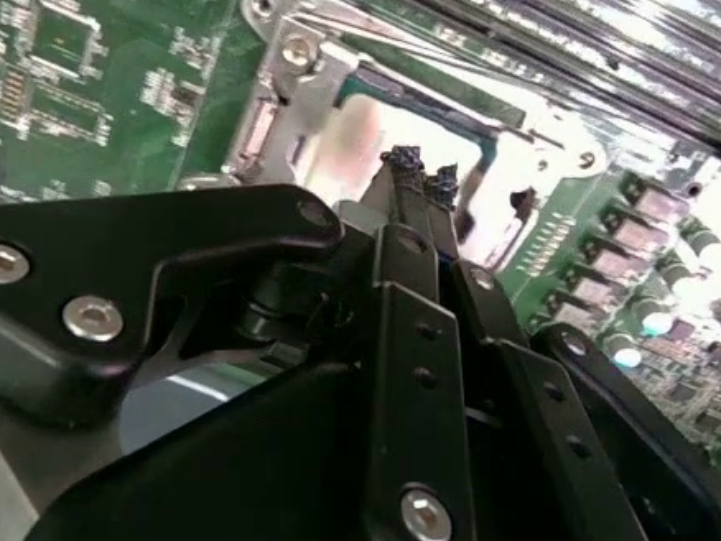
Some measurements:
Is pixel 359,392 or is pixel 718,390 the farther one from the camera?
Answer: pixel 718,390
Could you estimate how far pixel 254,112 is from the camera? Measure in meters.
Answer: ~0.168 metres
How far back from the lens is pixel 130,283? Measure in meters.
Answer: ~0.078 metres
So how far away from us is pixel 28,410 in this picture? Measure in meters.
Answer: ~0.070 metres
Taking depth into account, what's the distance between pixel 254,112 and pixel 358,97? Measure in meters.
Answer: ~0.028 metres
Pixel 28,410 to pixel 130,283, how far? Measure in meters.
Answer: ~0.018 metres
